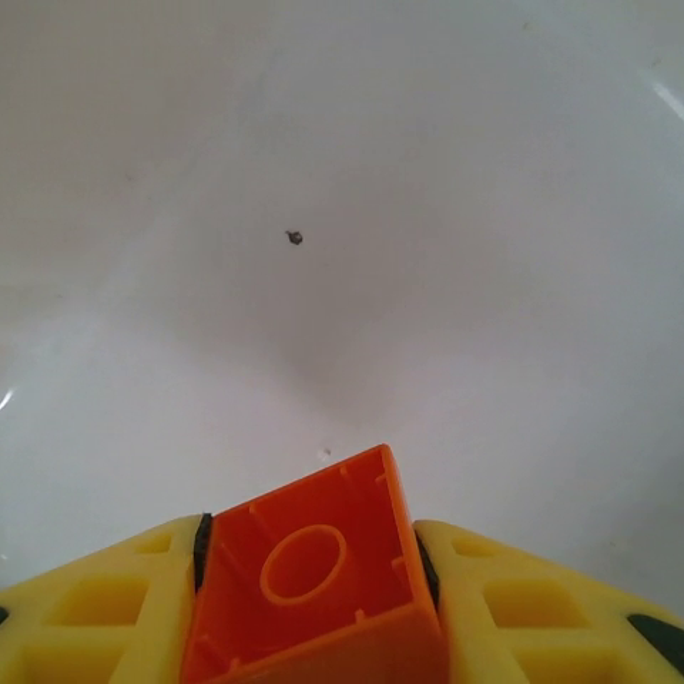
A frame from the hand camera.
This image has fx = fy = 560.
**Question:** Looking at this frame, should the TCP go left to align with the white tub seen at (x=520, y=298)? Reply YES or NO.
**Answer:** NO

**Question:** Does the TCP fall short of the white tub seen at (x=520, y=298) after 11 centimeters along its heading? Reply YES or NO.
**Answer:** NO

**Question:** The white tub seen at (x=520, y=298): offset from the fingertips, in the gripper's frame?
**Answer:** 4.7 centimeters right / 2.6 centimeters up / 5.0 centimeters forward

